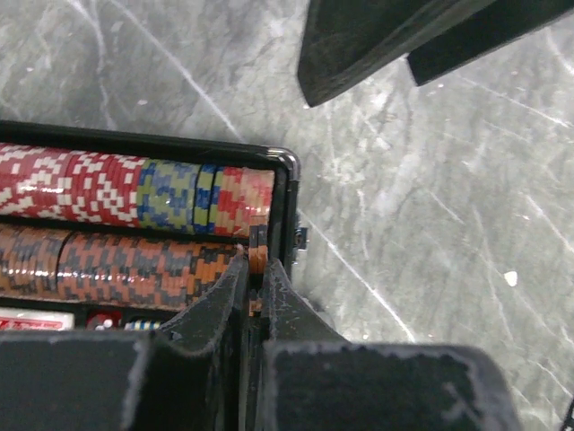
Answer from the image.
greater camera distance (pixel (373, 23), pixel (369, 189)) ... Pixel (369, 189).
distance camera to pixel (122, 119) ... 24.8 cm.
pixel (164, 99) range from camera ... 25.2 cm.
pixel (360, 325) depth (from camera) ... 25.3 cm.
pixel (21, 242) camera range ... 19.3 cm.
